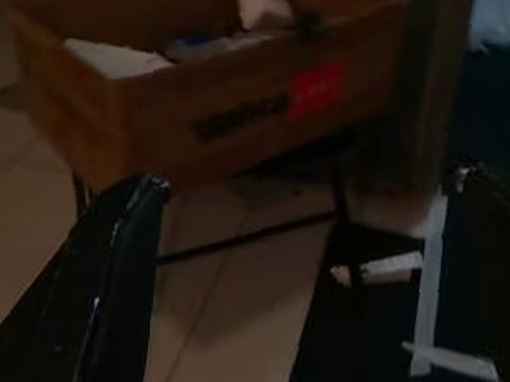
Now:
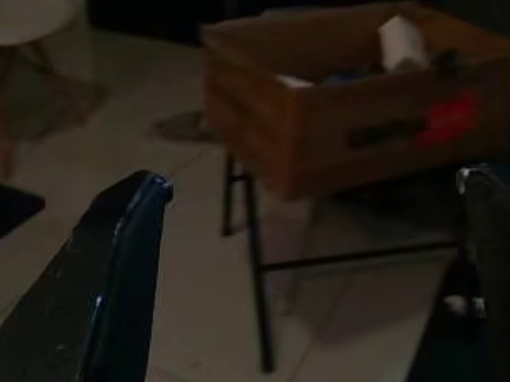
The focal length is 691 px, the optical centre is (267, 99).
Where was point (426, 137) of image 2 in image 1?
[292, 114]
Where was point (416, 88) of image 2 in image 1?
[274, 61]
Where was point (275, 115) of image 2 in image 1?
[101, 110]
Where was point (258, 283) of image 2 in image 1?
hidden
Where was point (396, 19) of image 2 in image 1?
out of view
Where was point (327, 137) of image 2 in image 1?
[169, 132]
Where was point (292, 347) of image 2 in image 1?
[163, 353]
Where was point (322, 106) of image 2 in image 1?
[158, 97]
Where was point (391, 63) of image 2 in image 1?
[249, 18]
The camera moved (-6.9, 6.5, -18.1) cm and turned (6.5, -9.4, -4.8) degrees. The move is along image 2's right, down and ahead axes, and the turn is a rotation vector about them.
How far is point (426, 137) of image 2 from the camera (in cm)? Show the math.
Match in image 1: (292, 114)
Lens distortion: small
With the camera's turn undone = (292, 114) rotated by (-6.5, 9.4, 4.8) degrees = (403, 201)
Disparity in y = 201 - 137 = 64 px
Pixels from centre = 201 - 99 = 102 px
Depth = (focal length * move down - pixels from centre * move ahead) / disparity = (691 * 6.5 - 102 * (-18.1)) / 64 = (4491.5 - (-1846.2)) / 64 = 6337.7 / 64 = 99.0 cm
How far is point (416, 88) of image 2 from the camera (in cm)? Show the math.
Match in image 1: (274, 61)
Lens distortion: small
With the camera's turn undone = (274, 61) rotated by (-6.5, 9.4, 4.8) degrees = (389, 145)
Disparity in y = 145 - 88 = 57 px
Pixels from centre = 145 - 99 = 46 px
Depth = (focal length * move down - pixels from centre * move ahead) / disparity = (691 * 6.5 - 46 * (-18.1)) / 57 = (4491.5 - (-832.6)) / 57 = 5324.1 / 57 = 93.4 cm
